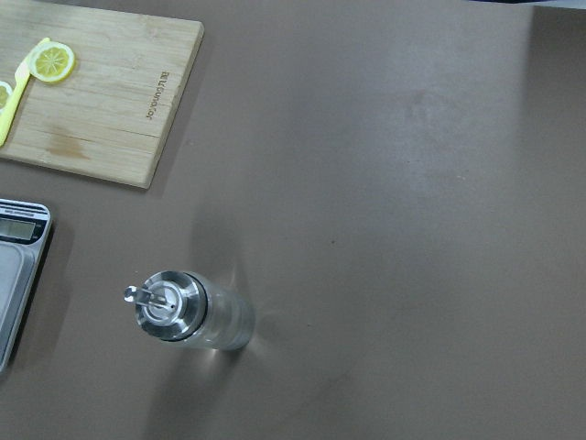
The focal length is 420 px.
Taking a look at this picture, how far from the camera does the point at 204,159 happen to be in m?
0.527

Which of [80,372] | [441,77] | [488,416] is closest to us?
[488,416]

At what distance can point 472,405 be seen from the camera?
0.414 meters

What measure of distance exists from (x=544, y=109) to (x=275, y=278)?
36.6 cm

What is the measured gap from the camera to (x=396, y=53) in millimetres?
534

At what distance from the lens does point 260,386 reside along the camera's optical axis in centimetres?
44.4

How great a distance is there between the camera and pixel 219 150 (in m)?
0.528

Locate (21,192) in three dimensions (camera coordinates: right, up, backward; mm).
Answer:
(-353, 35, -548)

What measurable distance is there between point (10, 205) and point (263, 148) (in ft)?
1.047

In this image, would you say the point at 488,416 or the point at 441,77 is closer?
the point at 488,416

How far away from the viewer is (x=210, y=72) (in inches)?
22.12

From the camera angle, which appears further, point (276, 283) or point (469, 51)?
point (469, 51)

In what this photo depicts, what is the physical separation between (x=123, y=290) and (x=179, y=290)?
0.220 meters

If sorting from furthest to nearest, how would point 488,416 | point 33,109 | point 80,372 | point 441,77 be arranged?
point 33,109, point 441,77, point 80,372, point 488,416

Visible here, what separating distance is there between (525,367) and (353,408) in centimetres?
17.4

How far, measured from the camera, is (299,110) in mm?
529

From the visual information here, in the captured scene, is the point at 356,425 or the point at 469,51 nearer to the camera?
the point at 356,425

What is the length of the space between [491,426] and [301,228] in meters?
0.274

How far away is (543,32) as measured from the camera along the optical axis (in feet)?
1.691

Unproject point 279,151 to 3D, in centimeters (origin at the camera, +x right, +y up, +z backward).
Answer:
(-1.8, 8.2, -51.7)

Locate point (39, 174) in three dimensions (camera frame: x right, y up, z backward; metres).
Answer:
(-0.332, 0.057, -0.552)

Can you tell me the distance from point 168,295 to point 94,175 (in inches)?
11.47

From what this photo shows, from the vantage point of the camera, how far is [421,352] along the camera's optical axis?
1.421ft
